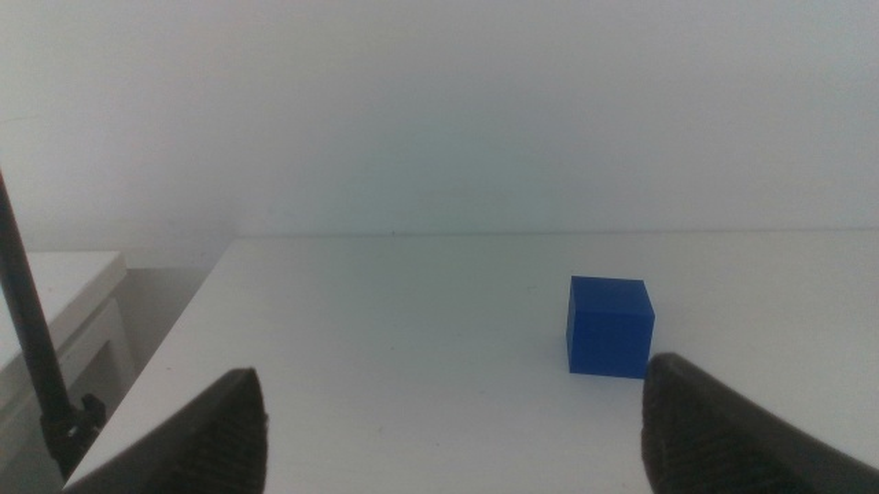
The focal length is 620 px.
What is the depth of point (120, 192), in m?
0.63
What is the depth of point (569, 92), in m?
0.59
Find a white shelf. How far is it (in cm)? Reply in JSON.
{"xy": [55, 294], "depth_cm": 54.1}
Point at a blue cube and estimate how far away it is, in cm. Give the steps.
Location: (607, 325)
Edges: (606, 375), (614, 279)
Size in pixels = sqrt((614 - 606)^2 + (375 - 279)^2) = 96 px
True size: about 6.7 cm
Distance from the camera = focal length * true size / size in pixels = 620 * 6.7 / 96 = 43.3 cm
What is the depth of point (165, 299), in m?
0.68
